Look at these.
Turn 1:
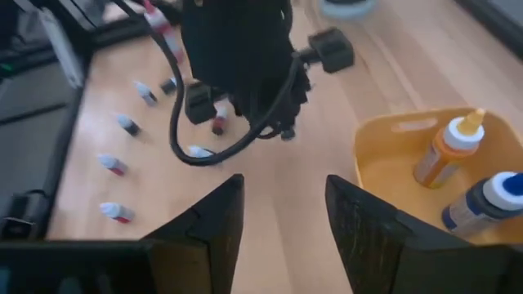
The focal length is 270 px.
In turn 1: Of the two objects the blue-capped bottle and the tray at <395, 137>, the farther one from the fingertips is the tray.
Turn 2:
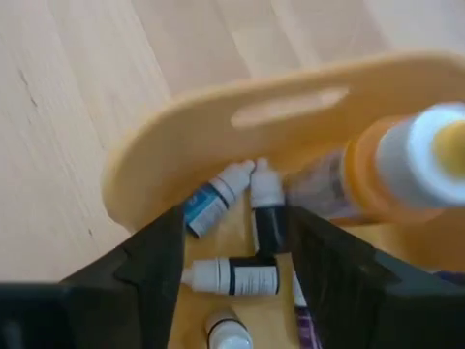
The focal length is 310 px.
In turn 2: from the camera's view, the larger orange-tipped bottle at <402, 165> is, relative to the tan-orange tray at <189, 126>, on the right.
